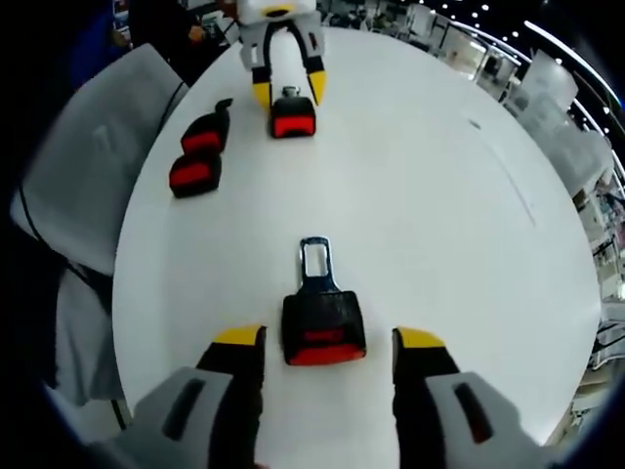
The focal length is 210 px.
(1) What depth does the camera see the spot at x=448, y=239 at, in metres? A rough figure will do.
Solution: Maybe 0.17 m.
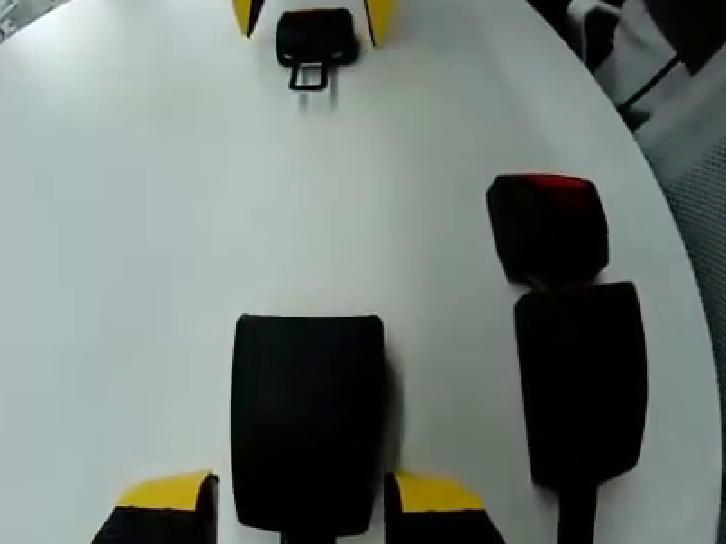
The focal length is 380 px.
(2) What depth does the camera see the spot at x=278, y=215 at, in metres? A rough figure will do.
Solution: Maybe 0.18 m.
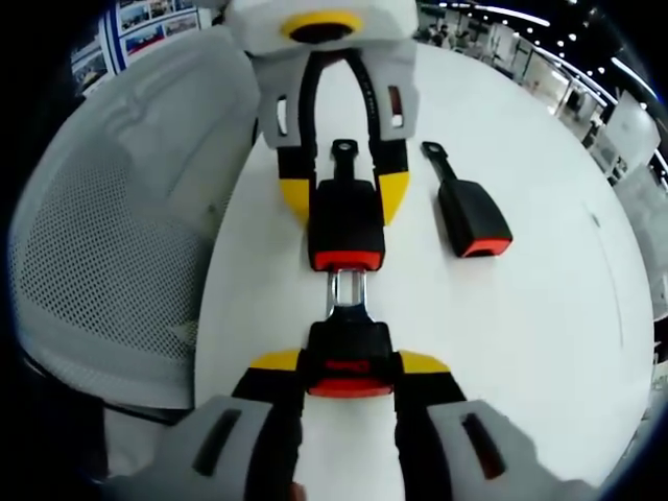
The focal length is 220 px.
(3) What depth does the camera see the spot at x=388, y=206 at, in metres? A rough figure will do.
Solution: Maybe 0.15 m.
